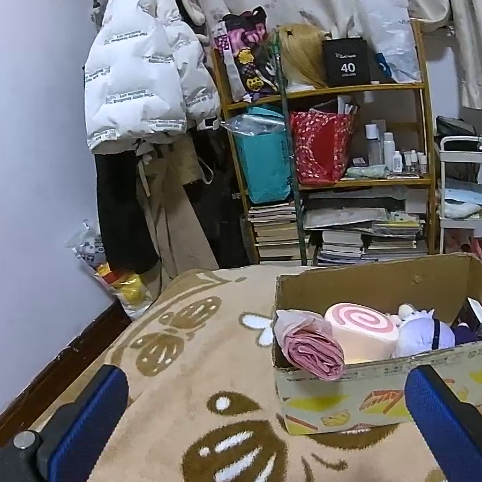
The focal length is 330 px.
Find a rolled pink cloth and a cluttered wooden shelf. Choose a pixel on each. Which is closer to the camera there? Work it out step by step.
Rolled pink cloth: pixel (315, 354), depth ≈ 22.0 cm
Cluttered wooden shelf: pixel (325, 159), depth ≈ 104.6 cm
Depths: 22.0 < 104.6
Answer: rolled pink cloth
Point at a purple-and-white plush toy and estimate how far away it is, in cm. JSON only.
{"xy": [424, 336], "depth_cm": 29.0}
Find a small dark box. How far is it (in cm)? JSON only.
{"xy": [478, 317], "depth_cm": 30.7}
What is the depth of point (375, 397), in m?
0.27
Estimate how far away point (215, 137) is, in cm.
123.7
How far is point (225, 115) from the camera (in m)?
1.03
